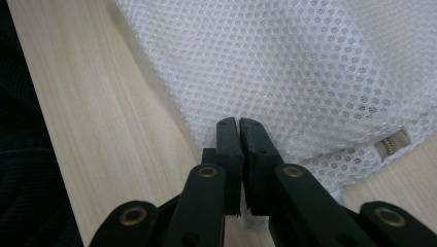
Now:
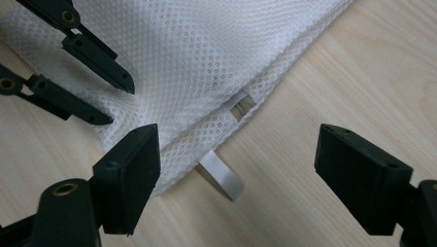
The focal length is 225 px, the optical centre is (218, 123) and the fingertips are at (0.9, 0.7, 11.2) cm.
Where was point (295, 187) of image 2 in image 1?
out of view
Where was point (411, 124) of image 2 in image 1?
out of view
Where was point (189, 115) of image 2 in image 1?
[323, 143]
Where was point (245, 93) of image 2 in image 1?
[401, 127]
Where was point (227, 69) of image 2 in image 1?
[393, 93]
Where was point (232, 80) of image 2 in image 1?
[398, 110]
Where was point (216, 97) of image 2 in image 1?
[371, 128]
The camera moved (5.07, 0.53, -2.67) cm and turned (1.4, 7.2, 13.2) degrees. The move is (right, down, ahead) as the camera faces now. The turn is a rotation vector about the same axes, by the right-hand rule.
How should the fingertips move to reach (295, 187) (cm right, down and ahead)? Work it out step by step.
Match in image 1: out of view, so can't triangulate
Estimated depth ≈ 13.4 cm
Right of the camera = (x - centre x) × depth / focal length = (295 - 218) × 13.4 / 225 = 4.6 cm
Down from the camera = (y - centre y) × depth / focal length = (187 - 123) × 13.4 / 225 = 3.8 cm
From the fingertips = (right, down, depth) - fingertips = (4.6, 3.8, 13.4) - (0.9, 0.7, 11.2) = (3.7, 3.1, 2.2) cm
If I closed now, would that point be between the fingertips? no
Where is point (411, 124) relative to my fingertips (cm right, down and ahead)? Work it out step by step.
Match in image 1: out of view, so can't triangulate
Estimated depth ≈ 14.3 cm
Right of the camera ≈ 12.5 cm
Down from the camera ≈ 0.1 cm
From the fingertips = (right, down, depth) - fingertips = (12.5, 0.1, 14.3) - (0.9, 0.7, 11.2) = (11.6, -0.6, 3.1) cm
If I closed now, would that point be between the fingertips? no
